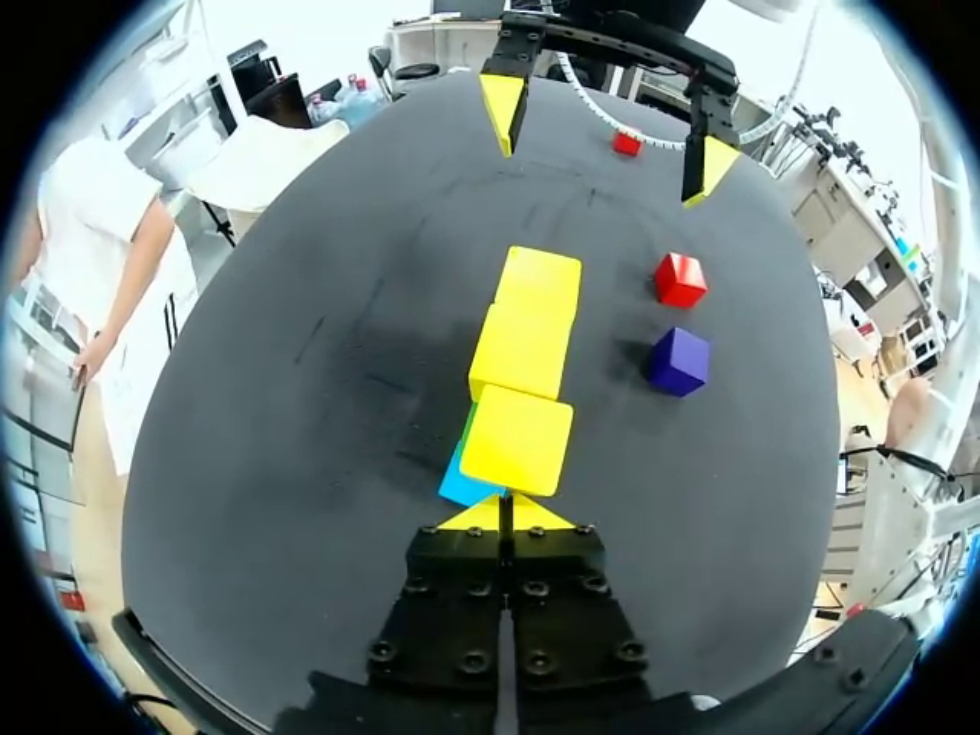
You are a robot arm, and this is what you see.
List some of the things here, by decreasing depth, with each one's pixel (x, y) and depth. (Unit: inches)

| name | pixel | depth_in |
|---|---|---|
| red cube | [622, 143] | 12.1 |
| red cube | [679, 279] | 8.2 |
| purple cube | [679, 362] | 7.1 |
| blue cube | [457, 487] | 6.0 |
| yellow cube | [538, 280] | 4.9 |
| yellow cube | [519, 349] | 4.5 |
| yellow cube | [516, 440] | 4.0 |

